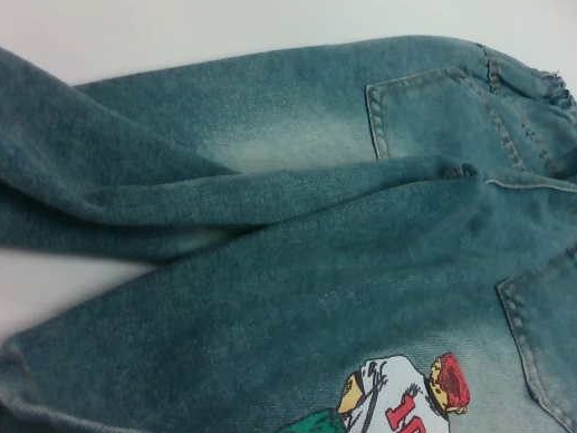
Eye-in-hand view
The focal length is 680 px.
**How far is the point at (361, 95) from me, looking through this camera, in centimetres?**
38.3 centimetres.

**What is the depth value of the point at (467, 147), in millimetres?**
419 millimetres.

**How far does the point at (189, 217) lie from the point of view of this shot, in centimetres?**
23.5 centimetres.

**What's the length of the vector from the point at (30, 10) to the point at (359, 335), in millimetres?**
187 millimetres.

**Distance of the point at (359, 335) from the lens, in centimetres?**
28.6 centimetres.

